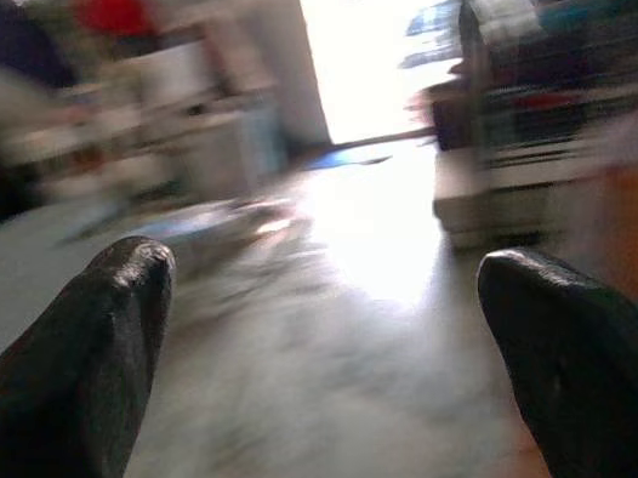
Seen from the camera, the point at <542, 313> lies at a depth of 3.2 in.
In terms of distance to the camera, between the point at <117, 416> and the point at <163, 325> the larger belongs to the point at <163, 325>.
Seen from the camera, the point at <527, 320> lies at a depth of 3.4 in.
